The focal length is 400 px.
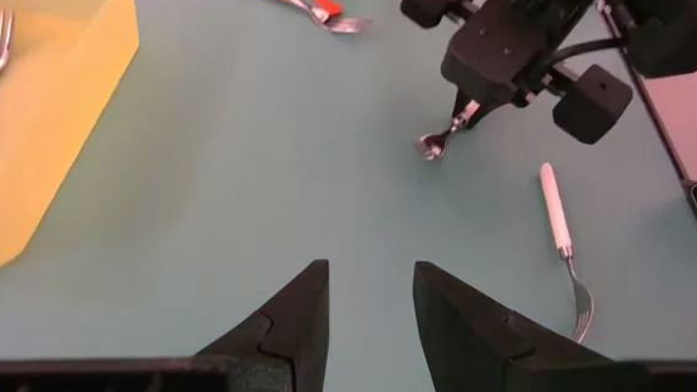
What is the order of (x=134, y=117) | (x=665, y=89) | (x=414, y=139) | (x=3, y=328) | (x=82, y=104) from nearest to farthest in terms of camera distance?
(x=3, y=328), (x=82, y=104), (x=134, y=117), (x=414, y=139), (x=665, y=89)

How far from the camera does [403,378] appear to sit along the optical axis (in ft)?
0.82

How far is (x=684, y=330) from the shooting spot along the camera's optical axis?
0.31 meters

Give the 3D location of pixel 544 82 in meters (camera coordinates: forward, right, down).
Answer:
(0.301, 0.147, -0.085)

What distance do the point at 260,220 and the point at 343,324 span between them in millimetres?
95

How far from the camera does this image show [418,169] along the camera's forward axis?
1.120ft

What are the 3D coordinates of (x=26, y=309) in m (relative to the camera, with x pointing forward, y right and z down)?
(0.228, -0.195, 0.069)

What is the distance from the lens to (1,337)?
0.22 meters

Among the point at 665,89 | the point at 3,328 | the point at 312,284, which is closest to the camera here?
the point at 312,284

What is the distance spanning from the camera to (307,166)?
321mm

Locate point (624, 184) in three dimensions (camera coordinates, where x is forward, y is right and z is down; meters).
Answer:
(0.378, 0.261, -0.011)

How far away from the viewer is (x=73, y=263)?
247 millimetres

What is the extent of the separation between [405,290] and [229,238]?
0.427 ft

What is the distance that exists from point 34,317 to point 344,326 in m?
0.19

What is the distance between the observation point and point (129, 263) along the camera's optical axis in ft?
0.83

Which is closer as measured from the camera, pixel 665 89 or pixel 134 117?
pixel 134 117

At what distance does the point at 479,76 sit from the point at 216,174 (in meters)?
0.20

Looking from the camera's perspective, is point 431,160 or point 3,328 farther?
point 431,160

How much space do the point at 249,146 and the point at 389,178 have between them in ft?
0.39

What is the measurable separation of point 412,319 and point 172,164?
0.21 metres

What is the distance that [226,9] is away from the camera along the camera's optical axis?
40.1 centimetres

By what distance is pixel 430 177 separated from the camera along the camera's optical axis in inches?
13.34
